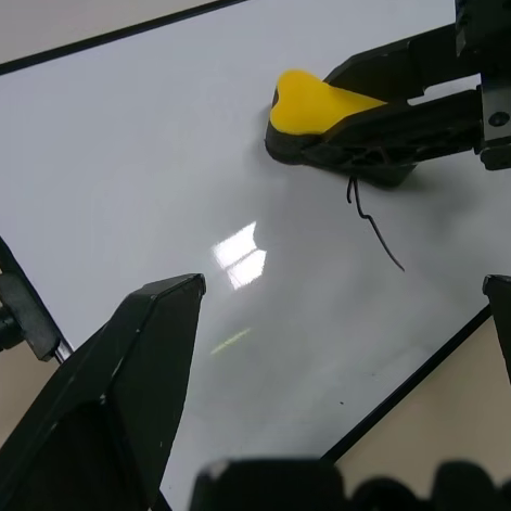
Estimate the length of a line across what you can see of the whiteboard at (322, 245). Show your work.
Actual size ~ 19.5 cm
Edges: (180, 21), (407, 377)
Size in pixels = sqrt((407 - 180)**2 + (377 - 21)**2) = 422 px
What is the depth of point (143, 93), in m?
0.187
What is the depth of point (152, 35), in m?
0.197
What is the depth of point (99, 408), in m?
0.059
